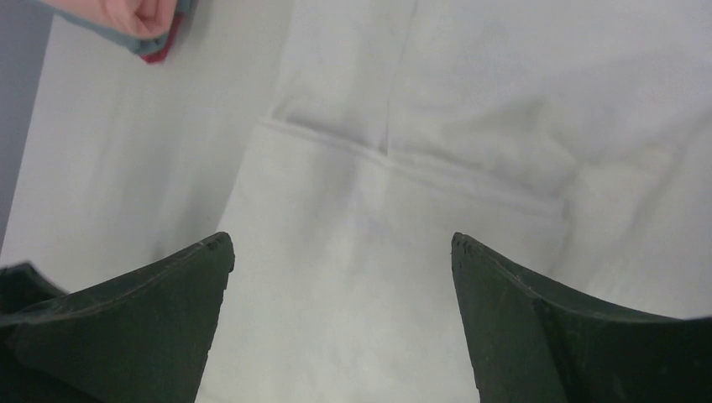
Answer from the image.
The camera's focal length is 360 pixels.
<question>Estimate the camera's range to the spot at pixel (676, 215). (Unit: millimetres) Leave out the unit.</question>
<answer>172</answer>
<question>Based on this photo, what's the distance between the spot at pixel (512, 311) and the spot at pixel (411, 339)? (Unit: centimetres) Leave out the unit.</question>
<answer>15.3</answer>
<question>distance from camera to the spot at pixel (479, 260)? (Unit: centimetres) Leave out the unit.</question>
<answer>11.3</answer>
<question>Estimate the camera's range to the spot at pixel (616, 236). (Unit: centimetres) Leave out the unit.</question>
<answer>18.3</answer>
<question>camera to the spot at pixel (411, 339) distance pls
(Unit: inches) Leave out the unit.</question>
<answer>9.0</answer>
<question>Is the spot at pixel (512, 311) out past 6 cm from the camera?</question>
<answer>yes</answer>
